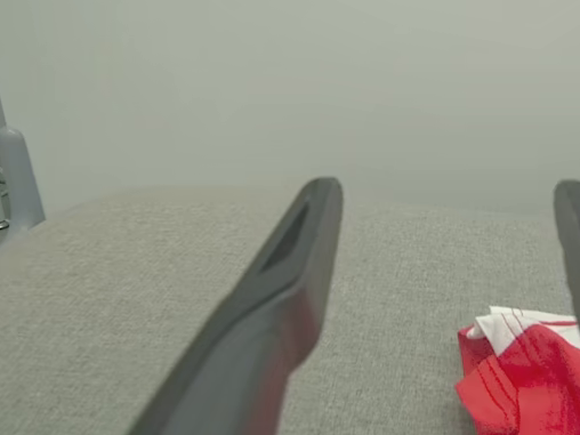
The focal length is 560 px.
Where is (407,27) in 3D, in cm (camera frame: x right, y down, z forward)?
(13.1, -22.0, 62.7)

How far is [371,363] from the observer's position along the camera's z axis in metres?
0.28

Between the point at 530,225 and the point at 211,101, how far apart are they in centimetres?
49.2

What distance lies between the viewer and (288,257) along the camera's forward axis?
3.42 inches

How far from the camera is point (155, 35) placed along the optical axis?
754 mm

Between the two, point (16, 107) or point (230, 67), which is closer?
point (230, 67)

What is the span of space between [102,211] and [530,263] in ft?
1.04

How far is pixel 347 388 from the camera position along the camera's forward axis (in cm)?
27.1

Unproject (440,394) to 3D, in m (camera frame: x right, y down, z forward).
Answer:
(0.068, 0.083, 0.258)

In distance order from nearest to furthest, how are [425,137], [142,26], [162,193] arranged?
[162,193] → [425,137] → [142,26]

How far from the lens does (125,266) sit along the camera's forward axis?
0.39 metres

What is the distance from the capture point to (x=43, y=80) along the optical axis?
85.1 cm

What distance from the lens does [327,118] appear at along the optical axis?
72.4 centimetres

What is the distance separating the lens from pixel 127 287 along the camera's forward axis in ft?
1.20

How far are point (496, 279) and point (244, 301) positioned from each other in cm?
27.9

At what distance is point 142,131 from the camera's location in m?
0.83

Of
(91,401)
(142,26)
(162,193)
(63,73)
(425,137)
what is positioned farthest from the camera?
(63,73)

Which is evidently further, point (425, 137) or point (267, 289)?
point (425, 137)

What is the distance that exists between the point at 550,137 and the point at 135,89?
1.775 ft

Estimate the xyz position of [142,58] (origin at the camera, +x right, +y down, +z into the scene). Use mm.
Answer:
(-181, -203, 778)

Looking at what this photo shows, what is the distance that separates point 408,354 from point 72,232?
266 mm

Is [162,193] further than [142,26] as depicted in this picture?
No

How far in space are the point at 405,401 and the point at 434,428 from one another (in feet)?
0.07
